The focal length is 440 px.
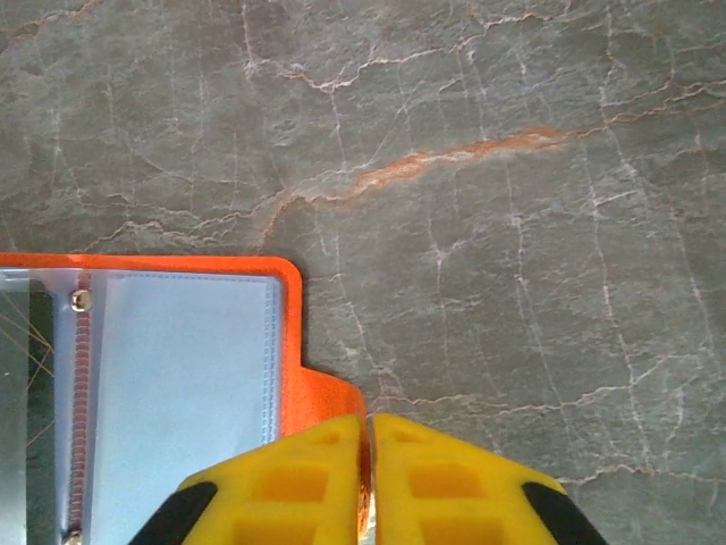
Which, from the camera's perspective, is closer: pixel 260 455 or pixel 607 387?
pixel 260 455

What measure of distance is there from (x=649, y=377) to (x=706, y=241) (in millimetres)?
34

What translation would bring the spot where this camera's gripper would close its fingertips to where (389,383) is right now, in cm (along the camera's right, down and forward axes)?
(0.6, -0.5, 2.5)

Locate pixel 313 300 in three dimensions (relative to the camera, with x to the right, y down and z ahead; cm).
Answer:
(-1.5, 0.9, 12.4)

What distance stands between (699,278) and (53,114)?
196mm

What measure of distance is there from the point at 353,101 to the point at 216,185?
0.048 meters

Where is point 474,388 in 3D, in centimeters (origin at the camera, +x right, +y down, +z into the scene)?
(2.7, 3.1, 11.3)

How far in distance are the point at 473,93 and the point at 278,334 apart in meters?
0.083

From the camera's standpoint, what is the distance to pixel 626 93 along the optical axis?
0.106 m

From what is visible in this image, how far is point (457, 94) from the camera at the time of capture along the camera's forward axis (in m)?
0.116

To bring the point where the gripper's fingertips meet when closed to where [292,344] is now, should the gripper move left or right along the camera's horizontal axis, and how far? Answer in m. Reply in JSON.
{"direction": "left", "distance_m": 0.021}

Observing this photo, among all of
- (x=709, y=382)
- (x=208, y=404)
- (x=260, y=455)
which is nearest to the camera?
(x=260, y=455)

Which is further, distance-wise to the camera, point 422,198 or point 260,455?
point 422,198

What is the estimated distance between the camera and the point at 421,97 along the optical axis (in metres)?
0.118

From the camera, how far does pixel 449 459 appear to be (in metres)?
0.071

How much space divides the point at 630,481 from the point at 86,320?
0.509 ft

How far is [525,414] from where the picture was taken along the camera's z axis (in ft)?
0.361

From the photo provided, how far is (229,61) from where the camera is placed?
5.22 inches

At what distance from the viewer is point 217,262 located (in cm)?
13.0

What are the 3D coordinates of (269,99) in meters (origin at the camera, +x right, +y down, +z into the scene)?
(-0.029, -0.049, 0.129)

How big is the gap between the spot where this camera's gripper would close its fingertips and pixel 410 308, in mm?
36

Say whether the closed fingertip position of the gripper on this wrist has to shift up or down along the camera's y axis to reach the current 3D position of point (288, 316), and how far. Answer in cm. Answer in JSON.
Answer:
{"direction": "up", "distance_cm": 2.2}

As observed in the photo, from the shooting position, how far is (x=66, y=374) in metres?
0.133

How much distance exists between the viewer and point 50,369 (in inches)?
5.23

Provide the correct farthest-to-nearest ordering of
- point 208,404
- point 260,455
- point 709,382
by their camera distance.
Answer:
1. point 208,404
2. point 709,382
3. point 260,455

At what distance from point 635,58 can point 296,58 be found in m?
0.088

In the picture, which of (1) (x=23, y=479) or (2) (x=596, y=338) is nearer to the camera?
(2) (x=596, y=338)
